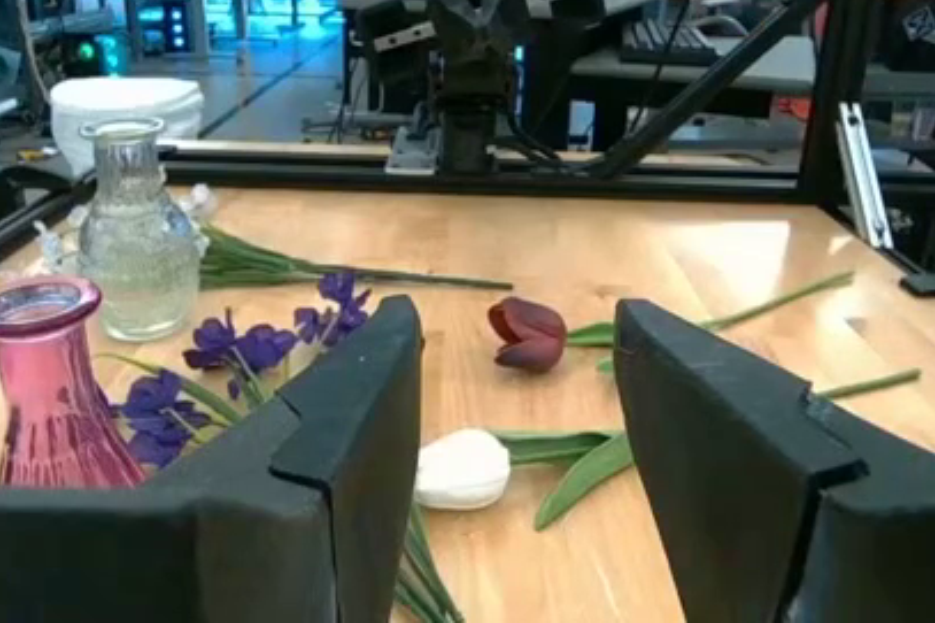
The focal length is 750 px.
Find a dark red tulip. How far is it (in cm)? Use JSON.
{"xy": [527, 322], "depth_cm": 44.0}
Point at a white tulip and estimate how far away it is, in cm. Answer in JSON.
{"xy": [465, 458], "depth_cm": 32.9}
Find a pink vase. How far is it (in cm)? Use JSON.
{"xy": [58, 389], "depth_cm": 21.4}
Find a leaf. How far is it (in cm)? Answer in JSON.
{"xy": [603, 463], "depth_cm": 35.6}
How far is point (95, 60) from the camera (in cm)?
471.2
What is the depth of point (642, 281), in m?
0.564
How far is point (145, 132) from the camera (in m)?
0.452
